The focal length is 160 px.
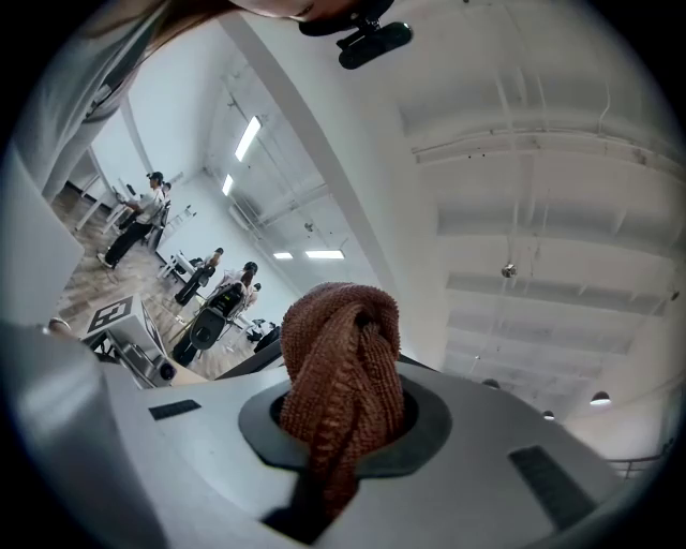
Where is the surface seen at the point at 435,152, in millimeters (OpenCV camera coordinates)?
(1114, -1543, 1597)

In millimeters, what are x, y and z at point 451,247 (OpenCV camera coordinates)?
(1876, -512, 2589)

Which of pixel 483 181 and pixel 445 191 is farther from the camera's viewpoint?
pixel 445 191

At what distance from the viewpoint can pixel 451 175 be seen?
1.727 m

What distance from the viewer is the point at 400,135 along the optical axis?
124.1cm

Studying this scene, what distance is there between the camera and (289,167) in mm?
3283

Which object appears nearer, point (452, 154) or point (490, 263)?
point (452, 154)

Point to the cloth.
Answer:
[341, 376]

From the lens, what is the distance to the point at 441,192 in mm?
2009

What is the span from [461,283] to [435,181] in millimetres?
2179

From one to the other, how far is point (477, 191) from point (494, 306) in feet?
8.086

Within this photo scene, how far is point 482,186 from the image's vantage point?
1.560 metres

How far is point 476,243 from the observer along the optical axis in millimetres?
2219

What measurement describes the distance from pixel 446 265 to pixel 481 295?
1.051m

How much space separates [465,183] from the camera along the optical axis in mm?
1694

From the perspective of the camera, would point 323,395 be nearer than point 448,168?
Yes

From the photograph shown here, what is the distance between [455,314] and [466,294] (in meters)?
0.963

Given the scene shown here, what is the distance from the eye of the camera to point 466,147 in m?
1.324
